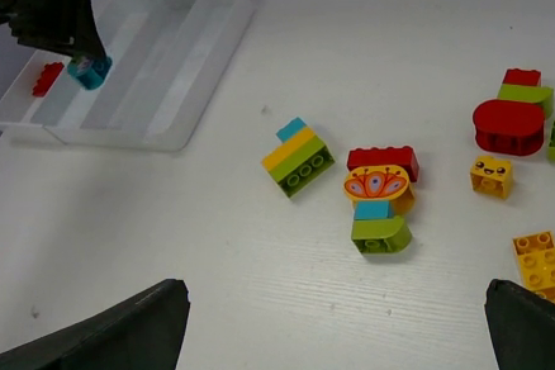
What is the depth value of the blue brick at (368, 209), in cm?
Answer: It's roughly 44.7 cm from the lens.
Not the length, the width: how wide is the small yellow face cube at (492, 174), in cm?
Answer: About 3.6 cm.
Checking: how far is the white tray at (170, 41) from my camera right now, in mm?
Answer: Around 754 mm.
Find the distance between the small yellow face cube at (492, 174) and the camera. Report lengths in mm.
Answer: 424 mm or so.
